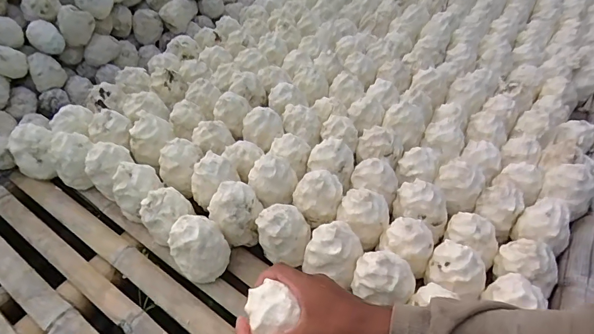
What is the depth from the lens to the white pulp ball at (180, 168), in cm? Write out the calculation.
Edges: (186, 139), (173, 187)
True size parallel to the image plane ≈ 9.6 cm
Apparent size = √((186 − 173)² + (187 − 139)²) = 50 px
Focal length ≈ 390 px
Distance from the camera = focal length × true size ÷ apparent size = 390 × 9.6 ÷ 50 = 74.9 cm
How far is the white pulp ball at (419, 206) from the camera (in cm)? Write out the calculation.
Edges: (397, 190), (447, 221)
True size parallel to the image plane ≈ 10.3 cm
Apparent size = √((447 − 397)² + (221 − 190)²) = 59 px
Distance from the camera = focal length × true size ÷ apparent size = 390 × 10.3 ÷ 59 = 68.1 cm
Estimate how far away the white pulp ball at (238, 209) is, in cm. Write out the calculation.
Edges: (235, 181), (235, 246)
True size parallel to the image plane ≈ 11.2 cm
Apparent size = 246 − 181 = 65 px
Distance from the camera = focal length × true size ÷ apparent size = 390 × 11.2 ÷ 65 = 67.2 cm
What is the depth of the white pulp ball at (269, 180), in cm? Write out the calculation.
Edges: (268, 152), (268, 206)
True size parallel to the image plane ≈ 9.8 cm
Apparent size = 206 − 152 = 54 px
Distance from the camera = focal length × true size ÷ apparent size = 390 × 9.8 ÷ 54 = 70.8 cm
